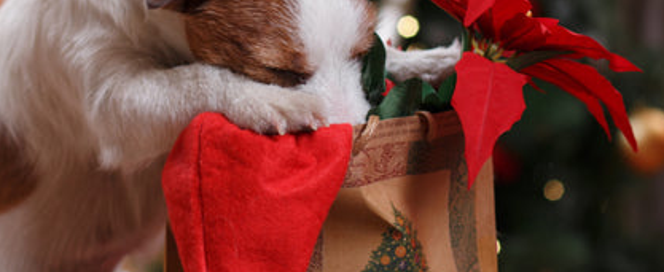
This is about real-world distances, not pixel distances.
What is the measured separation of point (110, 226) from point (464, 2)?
464 mm

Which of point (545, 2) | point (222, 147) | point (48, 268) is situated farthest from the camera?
point (545, 2)

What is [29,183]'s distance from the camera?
4.57 ft

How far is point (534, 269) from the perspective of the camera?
2.55 m

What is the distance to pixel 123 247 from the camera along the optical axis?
1456mm

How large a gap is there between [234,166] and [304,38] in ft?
0.47

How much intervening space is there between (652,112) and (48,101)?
4.93 feet

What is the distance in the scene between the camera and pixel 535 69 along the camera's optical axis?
129cm

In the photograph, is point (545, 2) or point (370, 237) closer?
point (370, 237)

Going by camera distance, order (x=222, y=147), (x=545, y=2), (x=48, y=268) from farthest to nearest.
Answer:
(x=545, y=2)
(x=48, y=268)
(x=222, y=147)

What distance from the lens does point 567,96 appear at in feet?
8.09

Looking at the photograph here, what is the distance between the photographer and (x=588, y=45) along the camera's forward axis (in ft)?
4.19

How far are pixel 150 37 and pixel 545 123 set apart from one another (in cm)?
132

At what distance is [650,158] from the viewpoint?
8.13 feet

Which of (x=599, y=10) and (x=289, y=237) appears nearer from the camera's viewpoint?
(x=289, y=237)

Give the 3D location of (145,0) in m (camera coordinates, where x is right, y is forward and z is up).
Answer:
(-0.17, 1.14, 0.12)

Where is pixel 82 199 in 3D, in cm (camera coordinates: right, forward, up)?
(-28, 140, -7)

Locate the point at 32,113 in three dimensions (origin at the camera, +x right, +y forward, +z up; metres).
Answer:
(-0.32, 1.35, 0.02)

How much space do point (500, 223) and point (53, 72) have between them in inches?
60.0

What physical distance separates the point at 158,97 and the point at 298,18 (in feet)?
0.50

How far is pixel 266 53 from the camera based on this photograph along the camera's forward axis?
120 cm

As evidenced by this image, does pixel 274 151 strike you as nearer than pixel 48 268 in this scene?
Yes

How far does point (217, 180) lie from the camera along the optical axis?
1157 millimetres
